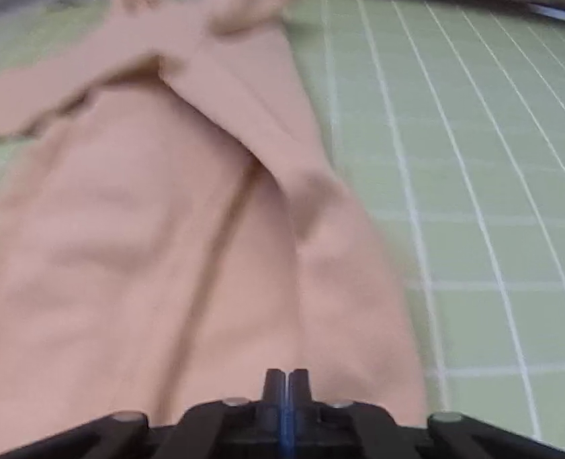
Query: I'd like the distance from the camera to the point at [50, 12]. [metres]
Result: 0.510
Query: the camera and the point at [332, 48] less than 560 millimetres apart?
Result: Yes.
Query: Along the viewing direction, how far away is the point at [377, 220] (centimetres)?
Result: 25.8
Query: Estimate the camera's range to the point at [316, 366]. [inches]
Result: 7.0
